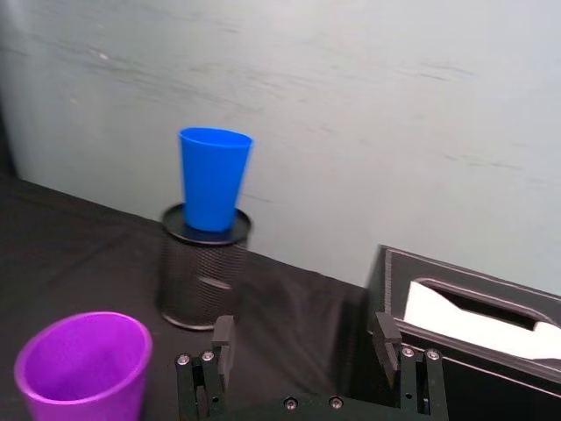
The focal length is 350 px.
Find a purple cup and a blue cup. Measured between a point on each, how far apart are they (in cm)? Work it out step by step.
Purple cup: at (83, 369), depth ≈ 21.5 cm
Blue cup: at (212, 180), depth ≈ 28.2 cm
Gap in the image plane ≈ 14.2 cm
Depth gap = 28.2 − 21.5 = 6.7 cm
Straight-line distance = √(gap in the image plane² + depth gap²) = √(14.2² + 6.7²) = 15.7 cm
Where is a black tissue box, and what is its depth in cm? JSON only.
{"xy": [473, 325], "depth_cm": 25.7}
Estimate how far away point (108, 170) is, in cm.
85.3
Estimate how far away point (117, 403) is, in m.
0.176
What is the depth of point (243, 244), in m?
0.311
